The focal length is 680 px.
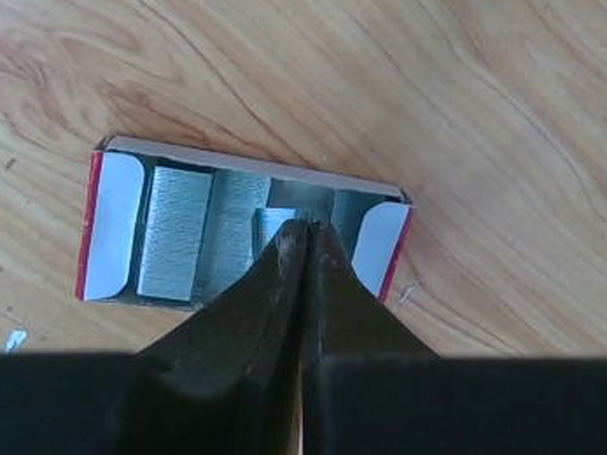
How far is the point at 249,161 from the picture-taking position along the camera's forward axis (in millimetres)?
154

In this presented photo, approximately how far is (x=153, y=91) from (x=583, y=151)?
101mm

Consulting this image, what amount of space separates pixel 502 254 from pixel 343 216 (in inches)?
1.80

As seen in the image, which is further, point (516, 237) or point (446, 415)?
point (516, 237)

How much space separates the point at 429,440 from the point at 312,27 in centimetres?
12.2

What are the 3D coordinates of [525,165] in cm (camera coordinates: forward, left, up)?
(16.0, -5.3, 1.5)

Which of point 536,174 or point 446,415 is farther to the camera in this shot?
point 536,174

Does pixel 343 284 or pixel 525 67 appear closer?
pixel 343 284

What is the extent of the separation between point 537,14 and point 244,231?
0.268 ft

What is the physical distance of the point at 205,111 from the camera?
15.0 cm

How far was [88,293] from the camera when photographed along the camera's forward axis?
0.160 meters

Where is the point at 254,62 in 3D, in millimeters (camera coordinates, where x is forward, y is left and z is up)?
(145, 11, 36)

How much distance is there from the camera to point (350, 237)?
0.157 metres

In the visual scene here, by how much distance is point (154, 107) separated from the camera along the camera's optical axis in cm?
14.9

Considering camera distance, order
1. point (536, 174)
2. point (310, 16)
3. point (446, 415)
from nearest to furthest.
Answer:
point (446, 415) < point (310, 16) < point (536, 174)

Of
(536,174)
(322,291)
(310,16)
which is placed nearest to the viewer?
(322,291)

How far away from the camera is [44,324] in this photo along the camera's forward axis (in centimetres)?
17.5

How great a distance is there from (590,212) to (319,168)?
0.227 ft

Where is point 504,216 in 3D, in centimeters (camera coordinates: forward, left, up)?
(16.6, -5.0, 0.3)

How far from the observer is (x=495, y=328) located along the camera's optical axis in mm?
183

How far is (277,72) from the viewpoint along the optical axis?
146mm

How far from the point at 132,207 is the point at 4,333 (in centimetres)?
5.4

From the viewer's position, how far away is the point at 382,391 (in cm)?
3.4
